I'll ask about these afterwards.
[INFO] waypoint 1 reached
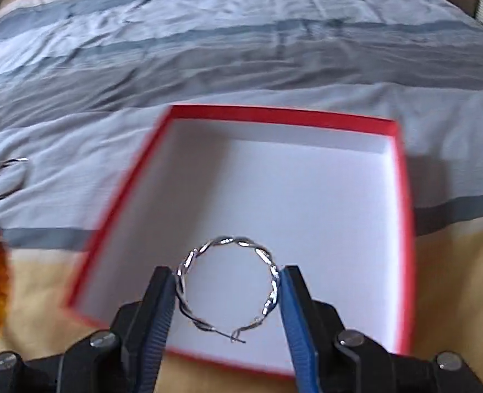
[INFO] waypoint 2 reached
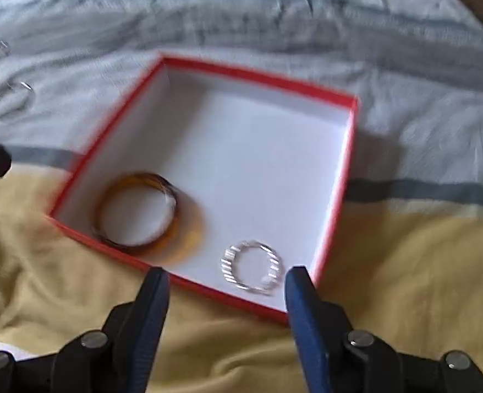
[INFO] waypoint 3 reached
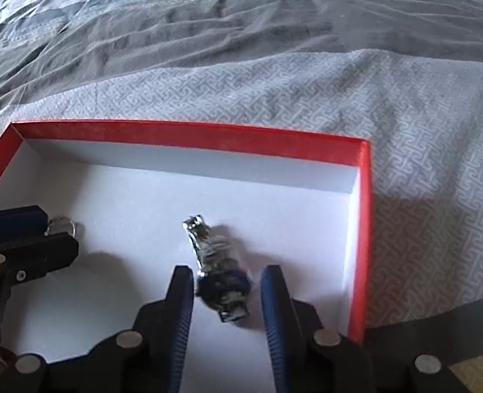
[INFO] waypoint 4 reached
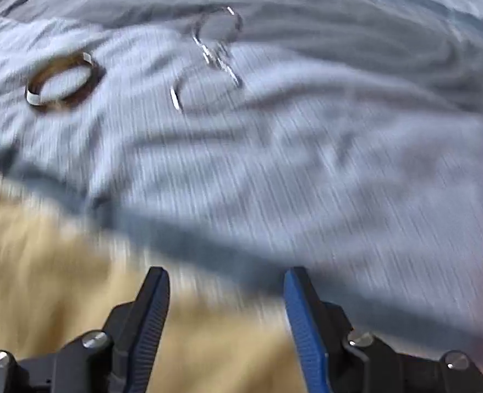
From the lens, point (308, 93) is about 247 millimeters away.
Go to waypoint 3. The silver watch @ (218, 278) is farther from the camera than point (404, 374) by 66 millimeters.
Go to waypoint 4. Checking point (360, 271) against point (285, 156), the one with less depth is point (360, 271).
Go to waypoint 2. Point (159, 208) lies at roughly 276 millimeters from the camera.
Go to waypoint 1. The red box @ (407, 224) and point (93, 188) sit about 271 millimeters from each other.
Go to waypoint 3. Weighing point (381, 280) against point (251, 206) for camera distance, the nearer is point (381, 280).
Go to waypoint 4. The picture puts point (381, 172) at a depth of 210 millimeters.
